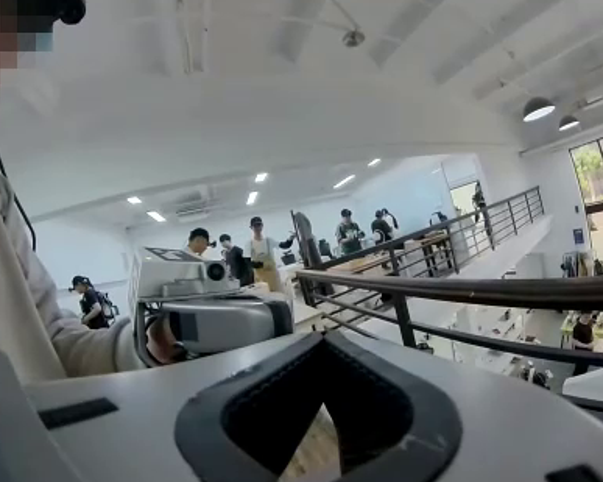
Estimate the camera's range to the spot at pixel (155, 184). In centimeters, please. It's roughly 202.0cm from the lens.
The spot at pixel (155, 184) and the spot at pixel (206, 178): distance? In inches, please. Close to 19.3in.
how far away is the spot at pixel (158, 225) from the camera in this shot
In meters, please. About 6.103m.
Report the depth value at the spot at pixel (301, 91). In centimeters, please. About 251.1cm.
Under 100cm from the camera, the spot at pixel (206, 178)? No
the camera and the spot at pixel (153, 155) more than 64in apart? Yes
